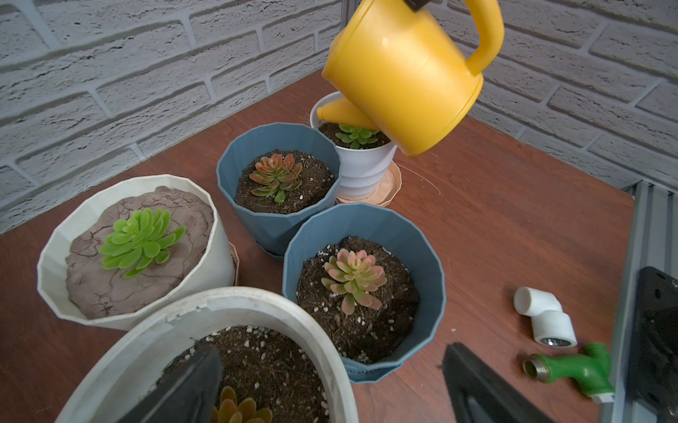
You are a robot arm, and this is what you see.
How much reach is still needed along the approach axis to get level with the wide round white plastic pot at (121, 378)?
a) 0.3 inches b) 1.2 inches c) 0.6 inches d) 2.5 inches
b)
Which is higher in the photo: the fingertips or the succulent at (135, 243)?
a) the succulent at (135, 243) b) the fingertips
a)
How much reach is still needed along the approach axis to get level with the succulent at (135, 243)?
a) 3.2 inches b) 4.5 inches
b)
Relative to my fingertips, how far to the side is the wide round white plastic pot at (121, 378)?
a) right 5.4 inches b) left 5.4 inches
b)
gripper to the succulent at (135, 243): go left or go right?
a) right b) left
b)
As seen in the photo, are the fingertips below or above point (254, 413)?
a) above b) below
a)
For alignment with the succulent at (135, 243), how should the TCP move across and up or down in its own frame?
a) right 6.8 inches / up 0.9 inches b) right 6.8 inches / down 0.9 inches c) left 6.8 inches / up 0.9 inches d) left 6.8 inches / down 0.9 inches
d)
